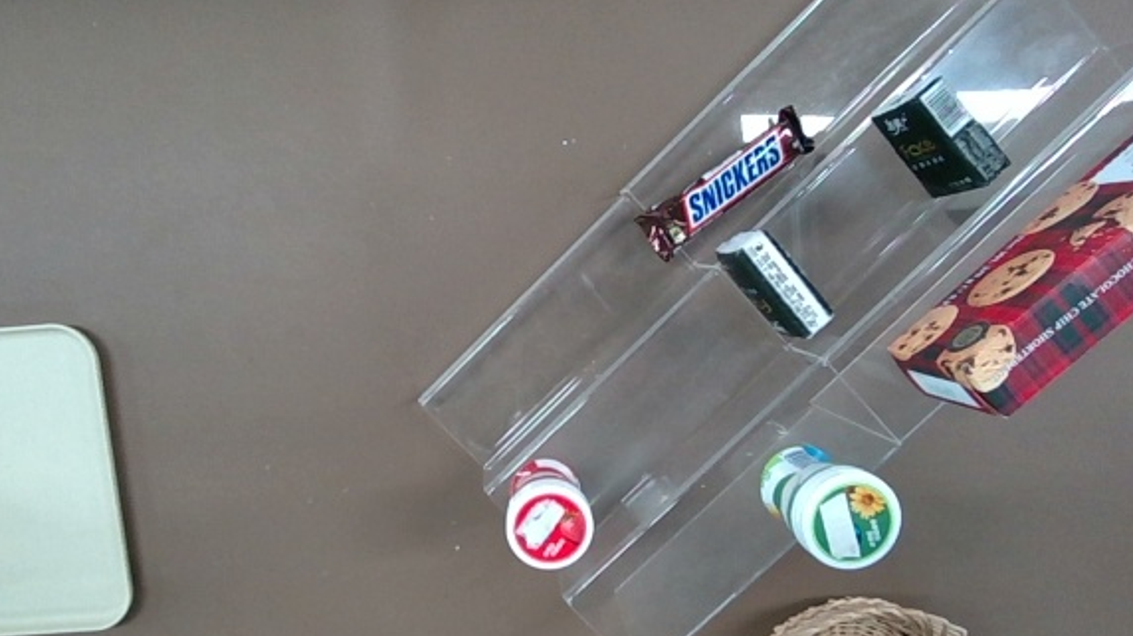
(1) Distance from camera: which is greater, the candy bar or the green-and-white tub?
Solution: candy bar
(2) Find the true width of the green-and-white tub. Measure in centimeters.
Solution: 4.6
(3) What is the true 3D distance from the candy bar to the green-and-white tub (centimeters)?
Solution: 24.1
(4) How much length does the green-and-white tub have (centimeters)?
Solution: 8.1
